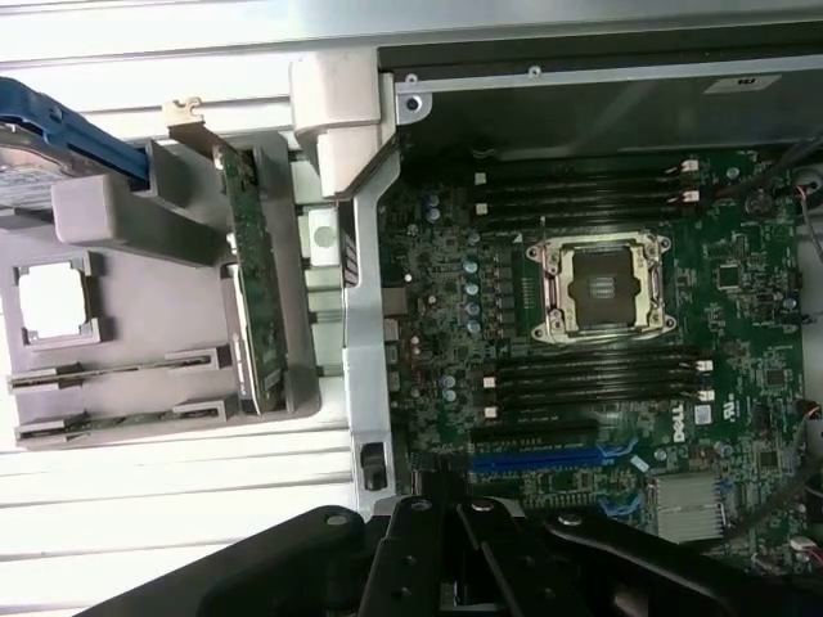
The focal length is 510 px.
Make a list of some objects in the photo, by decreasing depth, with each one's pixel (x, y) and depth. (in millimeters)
- green computer motherboard: [675, 411], 359 mm
- green circuit board card: [259, 289], 309 mm

